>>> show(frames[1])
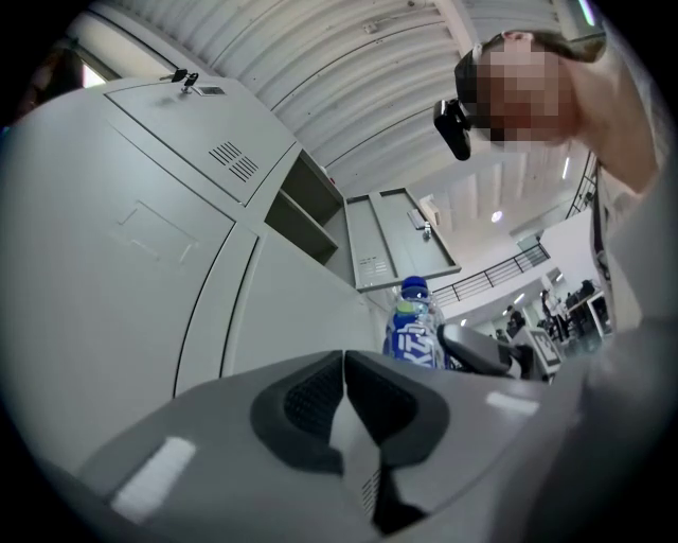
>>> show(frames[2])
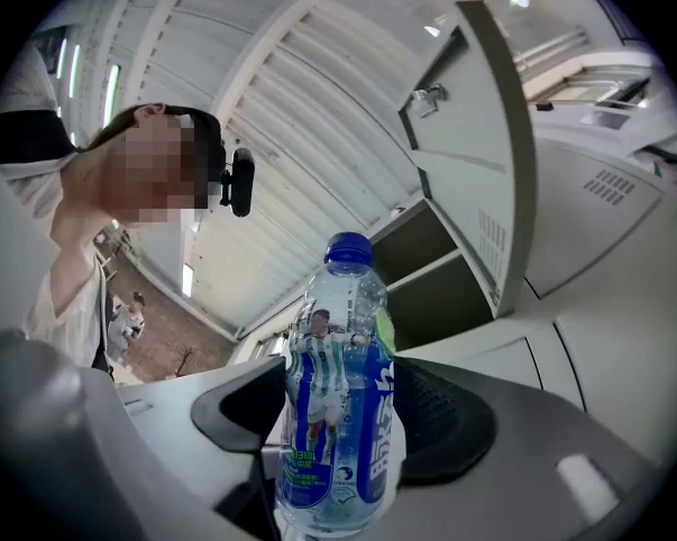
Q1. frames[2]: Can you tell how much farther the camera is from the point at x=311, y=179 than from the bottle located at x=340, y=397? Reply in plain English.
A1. Roughly 136.0cm farther from the camera.

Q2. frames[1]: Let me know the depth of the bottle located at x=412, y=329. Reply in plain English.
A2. About 14.1cm.

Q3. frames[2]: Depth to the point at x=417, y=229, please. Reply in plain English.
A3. 50.4cm from the camera.

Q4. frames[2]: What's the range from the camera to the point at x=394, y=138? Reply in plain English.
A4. I'd estimate 112.0cm.

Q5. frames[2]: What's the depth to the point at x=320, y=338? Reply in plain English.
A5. Close to 9.8cm.

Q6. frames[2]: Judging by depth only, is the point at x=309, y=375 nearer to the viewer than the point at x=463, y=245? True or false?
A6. true

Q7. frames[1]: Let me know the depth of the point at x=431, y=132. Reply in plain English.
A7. Maybe 112.2cm.

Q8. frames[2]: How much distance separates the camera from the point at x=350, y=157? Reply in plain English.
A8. 128.5cm or so.

